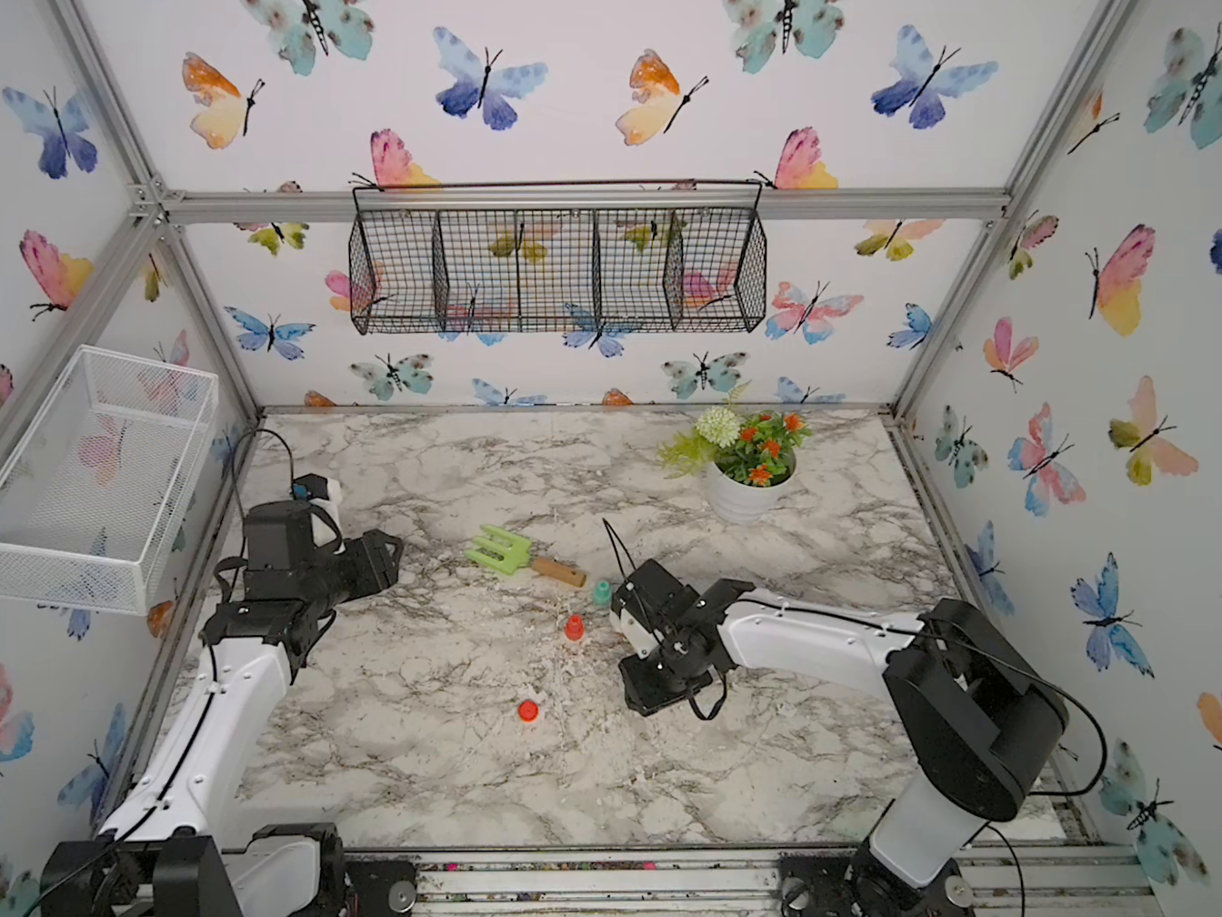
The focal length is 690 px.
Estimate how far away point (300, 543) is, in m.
0.657
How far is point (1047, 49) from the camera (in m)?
0.818
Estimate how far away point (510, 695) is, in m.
0.907
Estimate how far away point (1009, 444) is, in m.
0.992
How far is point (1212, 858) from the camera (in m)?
0.698
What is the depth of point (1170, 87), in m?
0.733
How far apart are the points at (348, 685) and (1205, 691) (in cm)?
95.6
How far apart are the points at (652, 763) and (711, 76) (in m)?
0.858
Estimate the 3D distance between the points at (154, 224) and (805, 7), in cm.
87.0
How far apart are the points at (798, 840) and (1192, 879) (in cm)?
38.4
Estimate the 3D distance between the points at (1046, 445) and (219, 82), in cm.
117.0
